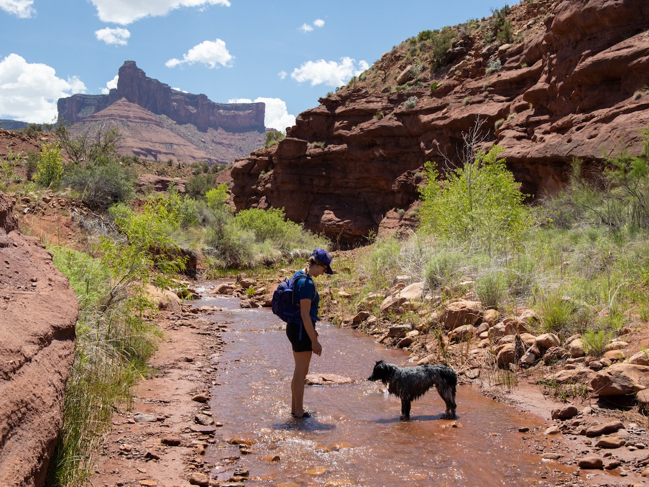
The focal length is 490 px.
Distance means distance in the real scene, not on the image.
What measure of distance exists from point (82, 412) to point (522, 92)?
27179 mm

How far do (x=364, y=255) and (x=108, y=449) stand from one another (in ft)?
41.2

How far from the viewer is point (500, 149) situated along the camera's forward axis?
1406cm

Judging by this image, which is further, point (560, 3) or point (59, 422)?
point (560, 3)

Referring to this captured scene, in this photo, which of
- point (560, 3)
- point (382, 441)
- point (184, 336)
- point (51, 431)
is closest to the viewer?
point (51, 431)

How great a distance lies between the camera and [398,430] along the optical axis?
193 inches

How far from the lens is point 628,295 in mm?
7391

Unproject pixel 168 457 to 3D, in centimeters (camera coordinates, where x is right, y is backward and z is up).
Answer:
(-128, -401, -175)

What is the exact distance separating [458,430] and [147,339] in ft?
14.7

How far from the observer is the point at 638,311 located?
674 centimetres

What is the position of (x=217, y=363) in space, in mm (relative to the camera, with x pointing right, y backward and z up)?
(-1629, -7454, -1818)

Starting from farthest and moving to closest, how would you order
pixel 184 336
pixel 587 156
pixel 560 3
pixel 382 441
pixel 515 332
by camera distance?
pixel 560 3 → pixel 587 156 → pixel 184 336 → pixel 515 332 → pixel 382 441

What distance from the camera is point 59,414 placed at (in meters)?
2.83

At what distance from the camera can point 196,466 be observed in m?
3.94

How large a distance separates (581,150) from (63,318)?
20.4m

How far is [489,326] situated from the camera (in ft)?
25.2

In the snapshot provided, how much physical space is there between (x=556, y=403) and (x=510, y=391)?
616 millimetres

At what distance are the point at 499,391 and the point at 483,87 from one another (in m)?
25.4

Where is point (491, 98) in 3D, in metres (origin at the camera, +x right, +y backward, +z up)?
(9.29, -27.40, 8.06)

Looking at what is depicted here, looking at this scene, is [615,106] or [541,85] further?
[541,85]

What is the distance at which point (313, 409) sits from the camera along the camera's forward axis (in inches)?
218

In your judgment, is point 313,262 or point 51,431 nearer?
point 51,431

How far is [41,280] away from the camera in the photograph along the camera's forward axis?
147 inches
